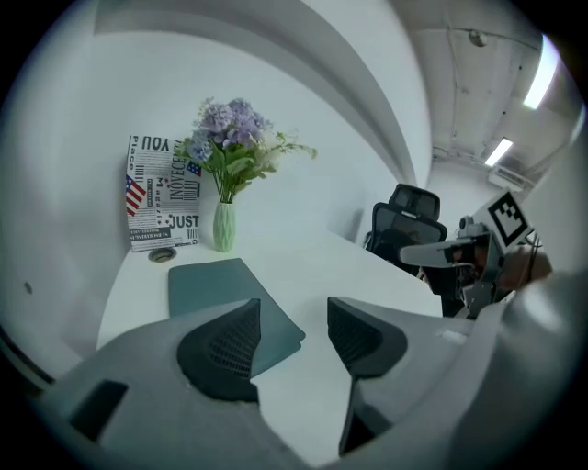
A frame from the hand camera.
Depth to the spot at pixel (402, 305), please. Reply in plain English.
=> Depth: 27.5 centimetres.
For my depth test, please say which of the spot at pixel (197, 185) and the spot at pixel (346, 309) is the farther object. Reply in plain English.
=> The spot at pixel (197, 185) is further.
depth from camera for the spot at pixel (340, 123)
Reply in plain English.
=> Close to 52.0 centimetres.
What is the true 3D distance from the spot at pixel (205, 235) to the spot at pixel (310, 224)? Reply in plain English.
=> 45.3 centimetres
